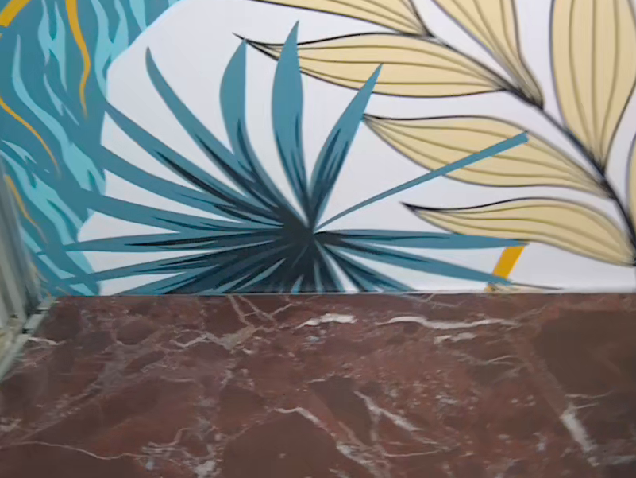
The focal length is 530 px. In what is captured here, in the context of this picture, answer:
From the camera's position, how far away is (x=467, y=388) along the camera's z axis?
1.446 feet

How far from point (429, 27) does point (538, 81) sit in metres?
0.112

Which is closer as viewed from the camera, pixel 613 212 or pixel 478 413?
pixel 478 413

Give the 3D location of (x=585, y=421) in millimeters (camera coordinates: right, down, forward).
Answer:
(201, 128, 414)

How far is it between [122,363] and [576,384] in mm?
382

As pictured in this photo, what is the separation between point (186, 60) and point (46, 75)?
5.10 inches

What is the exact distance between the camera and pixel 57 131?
498 mm

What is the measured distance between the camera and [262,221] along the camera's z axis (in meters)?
0.545

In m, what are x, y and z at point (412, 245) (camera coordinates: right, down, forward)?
(0.097, 0.006, 0.560)

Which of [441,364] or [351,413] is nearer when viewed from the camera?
[351,413]

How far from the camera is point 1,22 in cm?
45.3

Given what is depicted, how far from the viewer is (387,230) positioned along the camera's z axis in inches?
21.72

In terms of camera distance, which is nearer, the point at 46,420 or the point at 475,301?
the point at 46,420

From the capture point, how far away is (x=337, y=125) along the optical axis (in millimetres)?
501

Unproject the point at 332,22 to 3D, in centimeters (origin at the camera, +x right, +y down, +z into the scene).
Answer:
(1.2, -17.6, 46.0)

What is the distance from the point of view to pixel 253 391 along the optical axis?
44.0 cm

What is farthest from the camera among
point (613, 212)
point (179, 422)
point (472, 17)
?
point (613, 212)

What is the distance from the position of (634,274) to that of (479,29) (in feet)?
0.997

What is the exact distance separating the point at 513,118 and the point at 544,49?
0.061 metres

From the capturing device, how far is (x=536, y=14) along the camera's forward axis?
0.463m

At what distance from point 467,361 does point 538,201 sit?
177 mm

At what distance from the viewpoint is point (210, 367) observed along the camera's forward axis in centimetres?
46.4

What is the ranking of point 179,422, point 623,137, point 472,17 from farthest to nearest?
point 623,137 > point 472,17 > point 179,422
